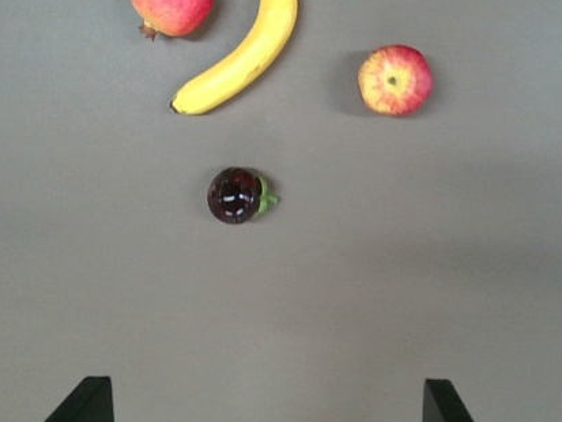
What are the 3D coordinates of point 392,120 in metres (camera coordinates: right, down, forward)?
(0.121, -0.098, 0.569)

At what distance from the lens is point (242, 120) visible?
1.932 ft

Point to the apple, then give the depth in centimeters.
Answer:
(395, 80), 49.9 centimeters

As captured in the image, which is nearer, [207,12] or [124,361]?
[207,12]

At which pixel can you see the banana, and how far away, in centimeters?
[249,41], 53.5 centimeters

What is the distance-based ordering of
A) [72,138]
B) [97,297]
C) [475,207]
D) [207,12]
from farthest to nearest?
1. [97,297]
2. [72,138]
3. [475,207]
4. [207,12]

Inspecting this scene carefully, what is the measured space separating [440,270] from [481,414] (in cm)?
19.3

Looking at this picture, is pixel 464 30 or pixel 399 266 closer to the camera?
pixel 464 30

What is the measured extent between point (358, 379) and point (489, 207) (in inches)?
10.14

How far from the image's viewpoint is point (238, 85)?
1.794 feet

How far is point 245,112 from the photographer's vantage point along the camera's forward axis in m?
0.587

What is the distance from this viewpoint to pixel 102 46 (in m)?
0.590

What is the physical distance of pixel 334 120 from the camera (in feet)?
1.892

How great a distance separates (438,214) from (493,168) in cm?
7.7

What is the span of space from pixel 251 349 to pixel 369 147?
28.3 cm

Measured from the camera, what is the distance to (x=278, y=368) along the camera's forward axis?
0.650m

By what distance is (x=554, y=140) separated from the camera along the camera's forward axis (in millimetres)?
551

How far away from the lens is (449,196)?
579 millimetres

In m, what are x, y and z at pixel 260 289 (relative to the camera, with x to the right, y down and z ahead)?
(-0.024, 0.093, 0.630)
